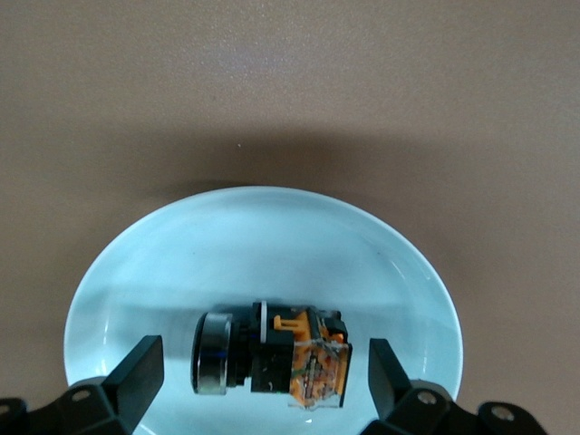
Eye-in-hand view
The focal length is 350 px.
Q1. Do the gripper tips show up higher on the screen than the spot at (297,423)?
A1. Yes

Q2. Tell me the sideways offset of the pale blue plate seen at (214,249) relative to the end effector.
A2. Left by 1.0 in

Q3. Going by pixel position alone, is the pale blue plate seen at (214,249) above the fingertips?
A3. Yes

